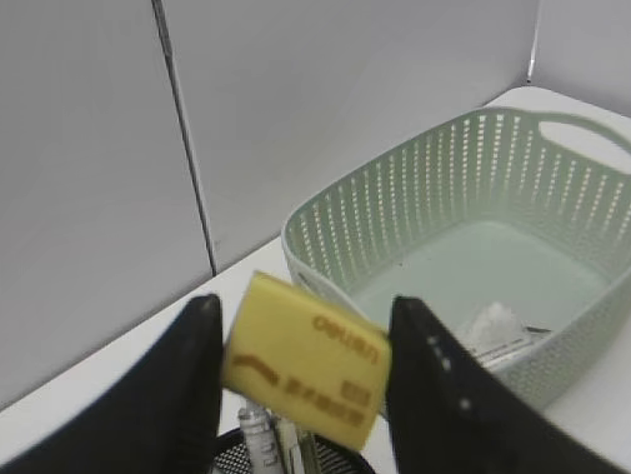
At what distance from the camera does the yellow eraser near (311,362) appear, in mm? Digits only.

111

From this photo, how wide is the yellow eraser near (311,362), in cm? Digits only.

3.0

